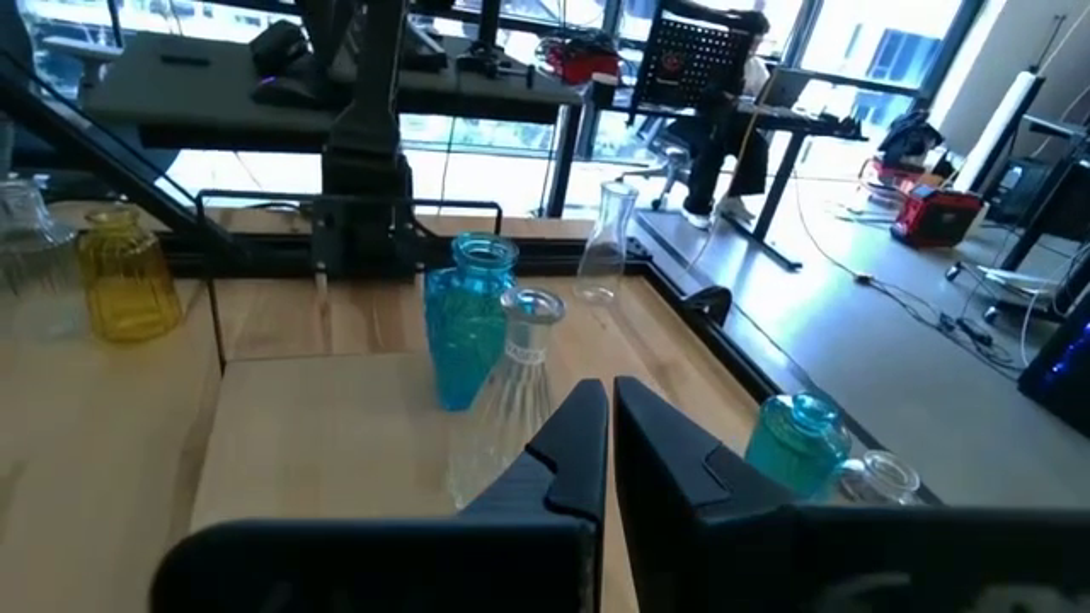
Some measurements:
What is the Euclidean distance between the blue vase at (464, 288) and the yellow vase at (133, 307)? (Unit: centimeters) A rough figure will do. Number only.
32
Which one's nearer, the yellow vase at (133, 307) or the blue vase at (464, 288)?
blue vase
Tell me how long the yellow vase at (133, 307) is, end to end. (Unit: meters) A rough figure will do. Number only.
0.12
